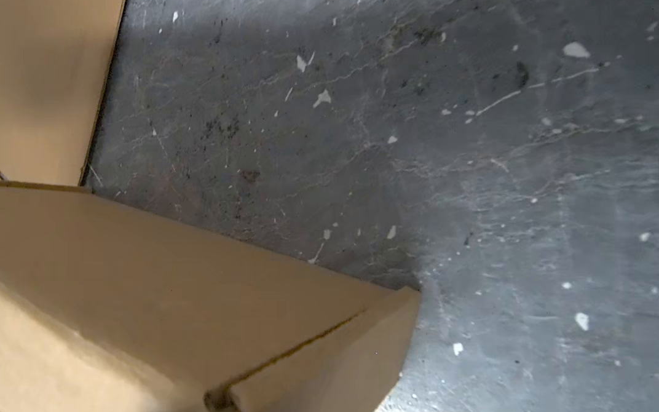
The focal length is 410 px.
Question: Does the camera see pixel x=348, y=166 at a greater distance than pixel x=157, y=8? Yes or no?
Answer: No.

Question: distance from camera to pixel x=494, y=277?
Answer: 214 mm.

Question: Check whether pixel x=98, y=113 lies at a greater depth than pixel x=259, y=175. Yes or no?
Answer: Yes.

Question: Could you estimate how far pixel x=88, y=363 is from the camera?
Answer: 97 mm.

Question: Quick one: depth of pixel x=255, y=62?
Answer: 263 mm.

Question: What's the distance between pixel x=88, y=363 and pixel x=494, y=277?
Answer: 180 mm.

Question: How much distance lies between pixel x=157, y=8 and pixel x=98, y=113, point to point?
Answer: 95 mm.

